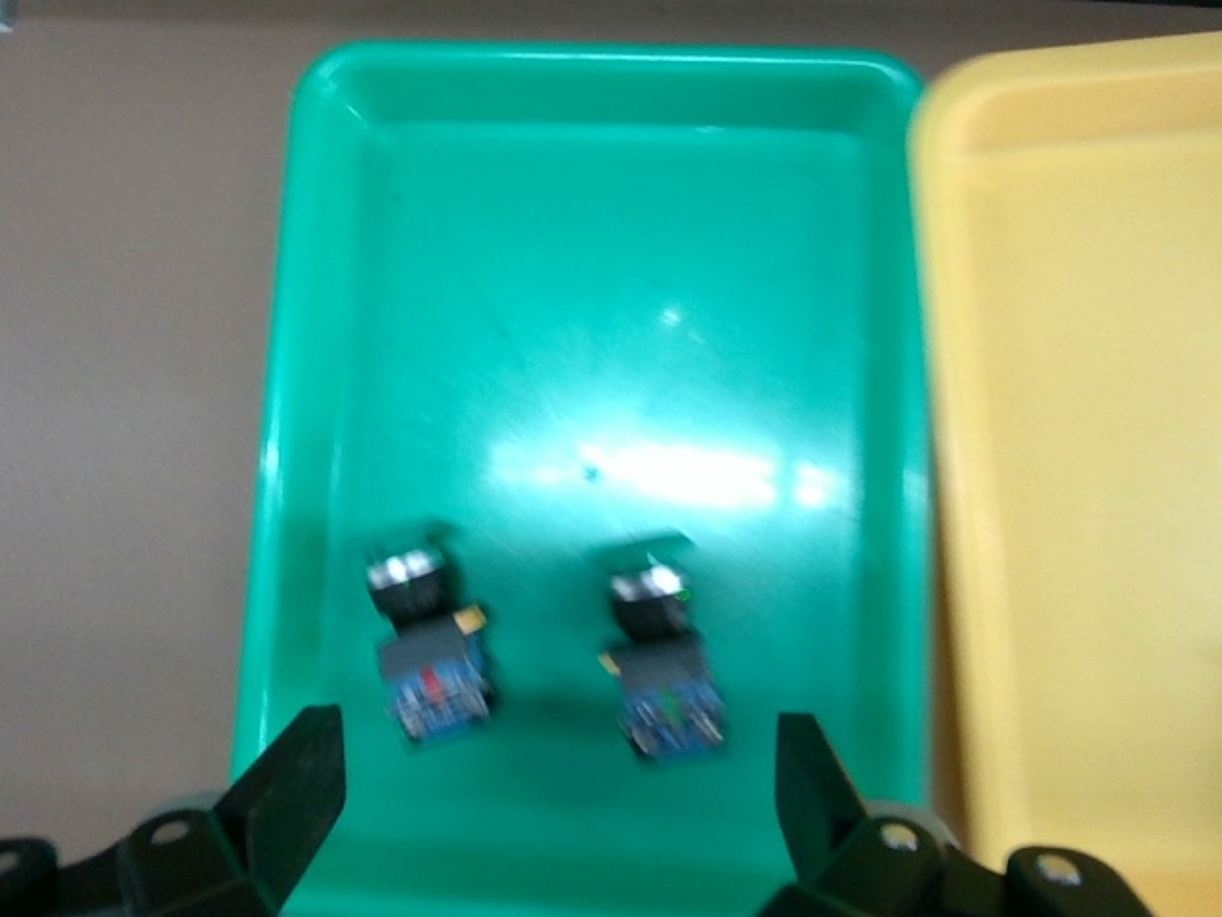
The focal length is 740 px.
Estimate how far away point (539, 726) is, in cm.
29.3
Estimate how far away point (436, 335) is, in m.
0.308
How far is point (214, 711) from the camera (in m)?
0.298
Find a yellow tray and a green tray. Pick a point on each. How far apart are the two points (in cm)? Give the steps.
Yellow tray: at (1072, 161), depth ≈ 30.3 cm
Green tray: at (596, 287), depth ≈ 30.6 cm
Difference in the image plane ≈ 20.3 cm
Depth difference = 30.6 − 30.3 = 0.3 cm
Distance = √(difference in the image plane² + depth difference²) = √(20.3² + 0.3²) = 20.3 cm
